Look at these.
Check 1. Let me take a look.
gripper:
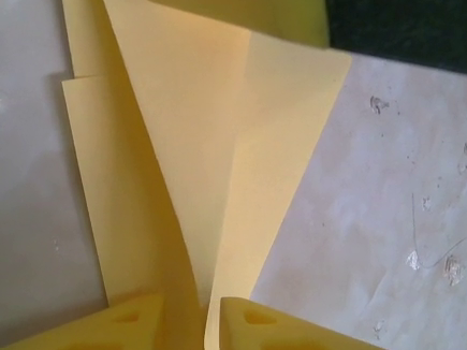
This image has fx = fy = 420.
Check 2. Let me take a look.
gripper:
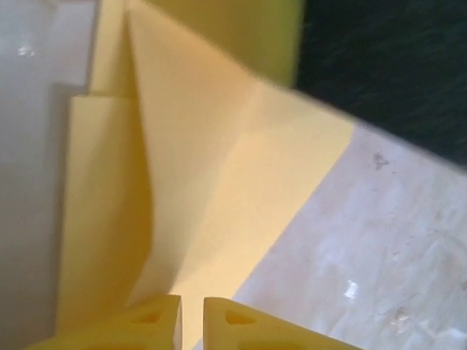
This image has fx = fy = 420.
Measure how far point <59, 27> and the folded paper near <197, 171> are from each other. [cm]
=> About 5 centimeters
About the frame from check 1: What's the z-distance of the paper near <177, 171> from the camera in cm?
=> About 9 centimeters
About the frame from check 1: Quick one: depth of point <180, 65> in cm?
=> About 9 centimeters
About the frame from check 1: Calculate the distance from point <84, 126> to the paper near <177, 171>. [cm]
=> About 2 centimeters
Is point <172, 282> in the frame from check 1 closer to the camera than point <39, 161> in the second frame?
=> No
